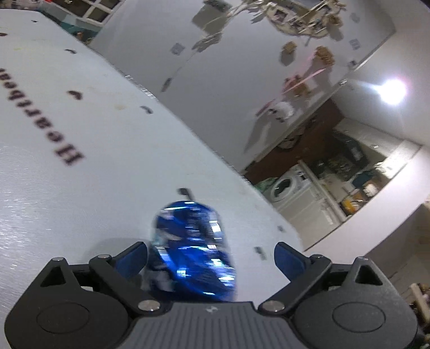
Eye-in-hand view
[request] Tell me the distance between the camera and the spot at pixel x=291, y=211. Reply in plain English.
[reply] The camera's distance to the spot at pixel x=291, y=211 comes out to 7.8 feet.
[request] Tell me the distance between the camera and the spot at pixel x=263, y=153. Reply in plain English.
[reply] The camera's distance to the spot at pixel x=263, y=153 comes out to 3.5 feet.
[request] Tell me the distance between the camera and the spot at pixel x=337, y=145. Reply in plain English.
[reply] The camera's distance to the spot at pixel x=337, y=145 comes out to 9.5 feet.
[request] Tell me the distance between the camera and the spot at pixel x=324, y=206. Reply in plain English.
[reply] The camera's distance to the spot at pixel x=324, y=206 comes out to 6.4 feet.
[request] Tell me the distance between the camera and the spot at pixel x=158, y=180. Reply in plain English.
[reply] The camera's distance to the spot at pixel x=158, y=180 comes out to 0.9 feet.
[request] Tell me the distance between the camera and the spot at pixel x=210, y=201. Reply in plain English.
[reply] The camera's distance to the spot at pixel x=210, y=201 comes out to 1.1 feet.
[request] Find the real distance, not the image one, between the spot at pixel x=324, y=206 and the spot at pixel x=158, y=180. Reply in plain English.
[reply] Going straight from the spot at pixel x=324, y=206 to the spot at pixel x=158, y=180 covers 6.9 feet.
